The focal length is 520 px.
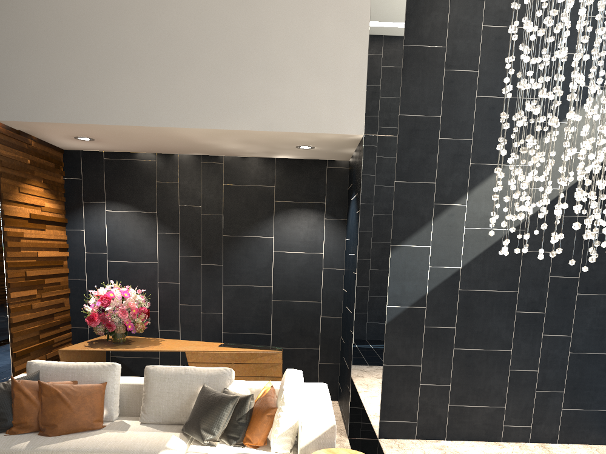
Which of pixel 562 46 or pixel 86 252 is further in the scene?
pixel 86 252

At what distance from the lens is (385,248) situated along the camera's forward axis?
4.86 meters

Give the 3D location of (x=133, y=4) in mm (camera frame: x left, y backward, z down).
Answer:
(1416, -4938, -1805)

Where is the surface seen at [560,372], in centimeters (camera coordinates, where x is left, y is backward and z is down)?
(-247, -481, 136)

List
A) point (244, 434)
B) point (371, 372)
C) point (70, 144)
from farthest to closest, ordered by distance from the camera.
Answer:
point (70, 144)
point (371, 372)
point (244, 434)

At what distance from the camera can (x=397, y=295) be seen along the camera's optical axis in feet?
15.9

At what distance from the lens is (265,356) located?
17.4ft

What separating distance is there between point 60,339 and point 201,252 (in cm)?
186

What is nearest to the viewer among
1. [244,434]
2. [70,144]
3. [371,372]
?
[244,434]

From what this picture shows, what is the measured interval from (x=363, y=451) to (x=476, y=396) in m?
1.25

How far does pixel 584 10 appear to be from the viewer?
3.48 m

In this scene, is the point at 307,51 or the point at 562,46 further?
the point at 307,51

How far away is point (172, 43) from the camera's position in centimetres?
492

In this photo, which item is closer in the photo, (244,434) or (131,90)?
(244,434)

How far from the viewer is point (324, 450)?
123 inches

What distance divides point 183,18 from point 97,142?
1.60 m

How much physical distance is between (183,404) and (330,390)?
2.65 m

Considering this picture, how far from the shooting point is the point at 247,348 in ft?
17.7

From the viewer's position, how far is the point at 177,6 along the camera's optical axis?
494 cm

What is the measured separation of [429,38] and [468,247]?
1796 mm

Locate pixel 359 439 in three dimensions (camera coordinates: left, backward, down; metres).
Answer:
(-0.55, -4.74, 2.02)

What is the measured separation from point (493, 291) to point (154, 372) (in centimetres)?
311

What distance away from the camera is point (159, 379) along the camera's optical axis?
3.89m
